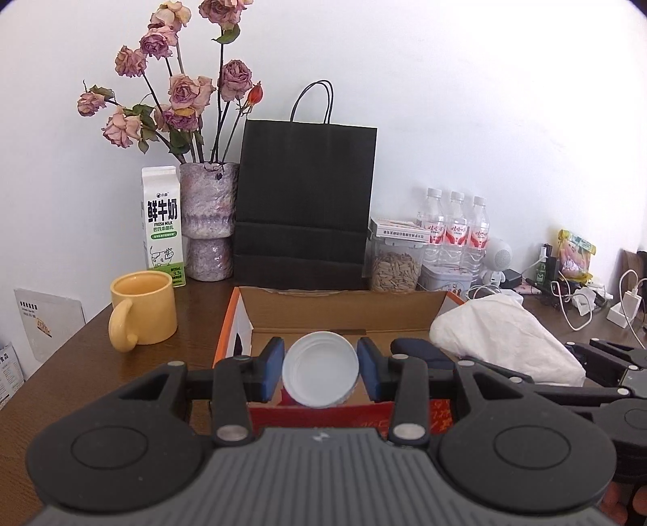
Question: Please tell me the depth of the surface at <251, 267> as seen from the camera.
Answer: ~58.2cm.

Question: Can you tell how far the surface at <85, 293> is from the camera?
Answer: ~70.0cm.

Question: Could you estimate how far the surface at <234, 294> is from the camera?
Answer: ~37.4cm.

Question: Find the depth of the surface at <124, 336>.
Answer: ~30.0cm.

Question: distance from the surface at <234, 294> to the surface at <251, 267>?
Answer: ~21.3cm.

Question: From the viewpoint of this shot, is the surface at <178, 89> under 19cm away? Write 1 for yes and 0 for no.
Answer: 0

